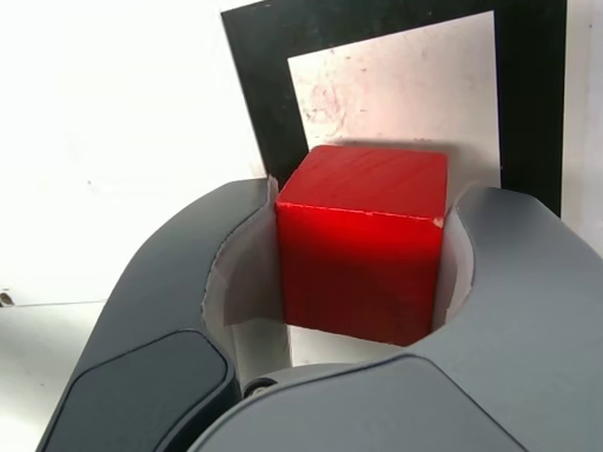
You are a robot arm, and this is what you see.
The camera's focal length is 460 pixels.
(1) Say the depth of pixel (13,155). Measure in m. Tell me briefly.
Solution: The image puts pixel (13,155) at a depth of 0.189 m.
(2) Using depth, how far is pixel (527,293) from the red cube located at (365,240)? Measure in m. Reply in plain English.
Solution: Straight-line distance, pixel (527,293) to the red cube located at (365,240): 0.040 m.
(3) How far off is pixel (527,293) from whoever took this picture? Measure in m. Tell me briefly.
Solution: The depth of pixel (527,293) is 0.073 m.
(4) Please report the distance between the lens and the red cube located at (365,240). Measure in m. Use a full sentence.
Solution: Judging by eye, the red cube located at (365,240) is 0.107 m from the camera.
(5) Could you estimate how far pixel (275,100) is from the camera? Measure in m. Use a full sentence.
Solution: Judging by eye, pixel (275,100) is 0.156 m from the camera.
(6) Estimate depth: pixel (218,221). Measure in m. Tell me briefly.
Solution: Pixel (218,221) appears at a camera distance of 0.100 m.
